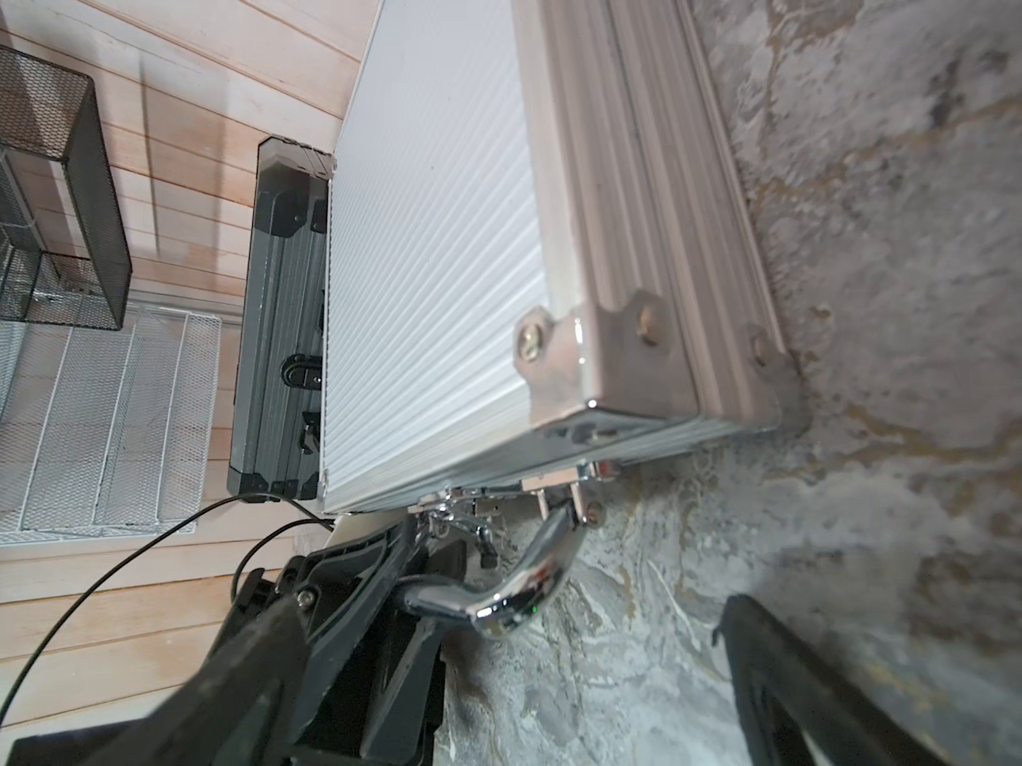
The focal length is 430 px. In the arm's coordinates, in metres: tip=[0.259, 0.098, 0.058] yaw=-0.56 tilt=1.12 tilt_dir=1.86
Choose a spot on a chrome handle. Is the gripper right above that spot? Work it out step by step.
Chrome handle: at (513, 583)
Where the gripper would land: (665, 588)
Offset right in the picture ≈ -0.017 m
Offset up in the picture ≈ 0.003 m
Picture right, in the arm's axes = (cos(yaw), sin(yaw)) = (cos(-0.56), sin(-0.56)) = (0.847, -0.531)
Picture up, in the arm's axes = (-sin(yaw), cos(yaw)) = (0.531, 0.847)
Move = offset right × picture right + offset up × picture up = -0.017 × (0.847, -0.531) + 0.003 × (0.531, 0.847) = (-0.013, 0.012) m
Goal = tip + move = (0.259, 0.098) + (-0.013, 0.012) = (0.246, 0.110) m
Distance to move = √((-0.013)² + 0.012²) = 0.018 m
Lined up (within 0.02 m)? 0.018 < 0.02, so yes
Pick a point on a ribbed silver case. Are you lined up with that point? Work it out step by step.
Ribbed silver case: at (435, 278)
Where the gripper would land: (665, 588)
Offset right in the picture ≈ -0.022 m
Offset up in the picture ≈ 0.081 m
Picture right, in the arm's axes = (cos(yaw), sin(yaw)) = (cos(-0.56), sin(-0.56)) = (0.847, -0.531)
Picture up, in the arm's axes = (-sin(yaw), cos(yaw)) = (0.531, 0.847)
Move = offset right × picture right + offset up × picture up = -0.022 × (0.847, -0.531) + 0.081 × (0.531, 0.847) = (0.024, 0.080) m
Goal = tip + move = (0.259, 0.098) + (0.024, 0.080) = (0.283, 0.178) m
Distance to move = √(0.024² + 0.080²) = 0.084 m
Lined up (within 0.02 m)? 0.084 ≥ 0.02, so no
